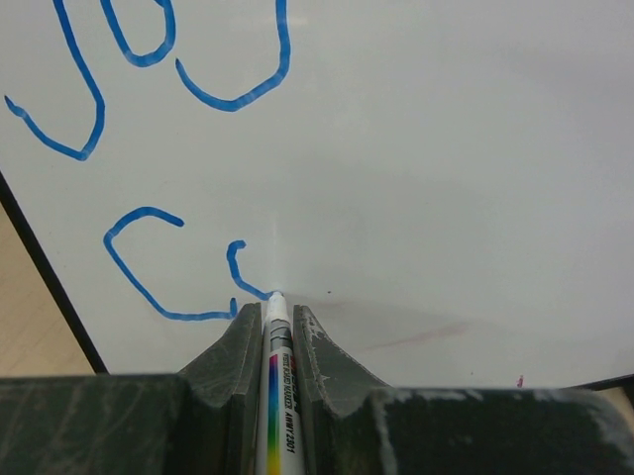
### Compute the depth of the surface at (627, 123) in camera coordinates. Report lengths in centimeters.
17.3

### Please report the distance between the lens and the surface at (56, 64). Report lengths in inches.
5.5

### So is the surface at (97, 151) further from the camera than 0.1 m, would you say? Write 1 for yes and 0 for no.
1

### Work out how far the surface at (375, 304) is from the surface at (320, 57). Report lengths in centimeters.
10.5

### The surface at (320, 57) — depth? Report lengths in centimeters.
15.0

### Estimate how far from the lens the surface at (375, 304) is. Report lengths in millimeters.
194

